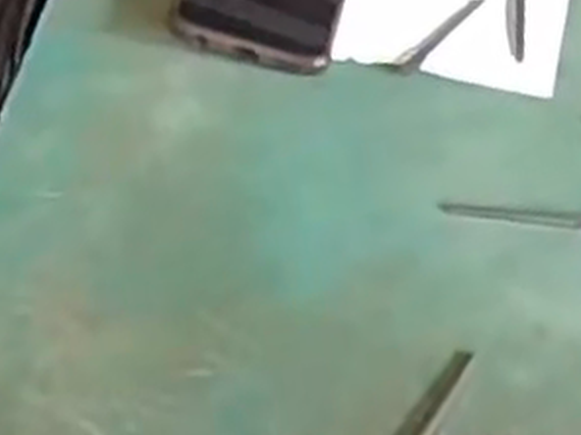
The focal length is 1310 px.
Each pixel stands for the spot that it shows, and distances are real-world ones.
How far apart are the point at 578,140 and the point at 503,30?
7.3cm

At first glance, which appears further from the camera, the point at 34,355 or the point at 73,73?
the point at 73,73

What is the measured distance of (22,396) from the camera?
19.14 inches

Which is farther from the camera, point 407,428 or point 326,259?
point 326,259

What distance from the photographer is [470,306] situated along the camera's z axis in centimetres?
53.0

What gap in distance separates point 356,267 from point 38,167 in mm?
144

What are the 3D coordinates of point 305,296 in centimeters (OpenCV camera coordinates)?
(0.6, 3.2, 52.5)

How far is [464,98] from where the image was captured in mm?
598

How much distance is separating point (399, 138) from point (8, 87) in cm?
17.4

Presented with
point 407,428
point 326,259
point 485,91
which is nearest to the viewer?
point 407,428

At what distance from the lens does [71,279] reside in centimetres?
52.8

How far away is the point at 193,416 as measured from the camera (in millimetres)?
483

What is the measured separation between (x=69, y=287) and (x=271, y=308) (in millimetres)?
82

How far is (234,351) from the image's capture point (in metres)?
0.51

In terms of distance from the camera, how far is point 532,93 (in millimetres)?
602

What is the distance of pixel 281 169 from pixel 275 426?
0.13m

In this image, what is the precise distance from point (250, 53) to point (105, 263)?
12.6 centimetres

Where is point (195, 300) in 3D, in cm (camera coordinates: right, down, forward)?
(-3.8, 3.4, 52.4)

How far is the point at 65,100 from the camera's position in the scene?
0.58 meters

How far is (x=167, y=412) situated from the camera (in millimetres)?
483

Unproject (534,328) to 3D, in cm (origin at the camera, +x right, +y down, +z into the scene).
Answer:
(9.8, 4.5, 52.3)

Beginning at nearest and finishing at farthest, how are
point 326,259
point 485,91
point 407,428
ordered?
point 407,428
point 326,259
point 485,91
